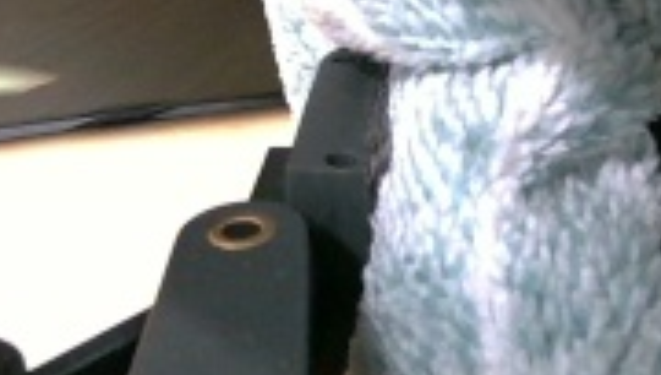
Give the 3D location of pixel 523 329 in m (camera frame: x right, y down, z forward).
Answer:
(0.016, 0.012, 0.068)

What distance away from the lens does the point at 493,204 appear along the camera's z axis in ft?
0.230

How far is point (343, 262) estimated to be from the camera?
7.9cm

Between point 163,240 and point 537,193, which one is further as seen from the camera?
point 163,240

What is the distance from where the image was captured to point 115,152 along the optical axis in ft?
0.434

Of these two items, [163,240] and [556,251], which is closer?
[556,251]

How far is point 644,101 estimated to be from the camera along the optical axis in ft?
0.236

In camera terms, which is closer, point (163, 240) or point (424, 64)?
point (424, 64)

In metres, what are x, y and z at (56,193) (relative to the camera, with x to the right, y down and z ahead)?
(-0.042, 0.000, 0.130)

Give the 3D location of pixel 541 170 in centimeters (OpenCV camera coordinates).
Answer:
(1.9, -0.1, 7.0)

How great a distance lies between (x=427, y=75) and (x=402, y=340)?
0.95 inches

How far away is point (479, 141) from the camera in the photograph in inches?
2.80

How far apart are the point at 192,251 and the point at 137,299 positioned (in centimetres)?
5.2

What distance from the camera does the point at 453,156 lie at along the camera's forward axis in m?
0.072

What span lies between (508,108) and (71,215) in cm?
8.0

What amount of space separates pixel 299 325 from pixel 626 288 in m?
0.028

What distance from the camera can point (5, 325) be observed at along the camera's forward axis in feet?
0.401

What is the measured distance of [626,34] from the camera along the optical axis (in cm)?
6.9

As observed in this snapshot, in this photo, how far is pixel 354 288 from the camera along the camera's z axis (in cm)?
8.0
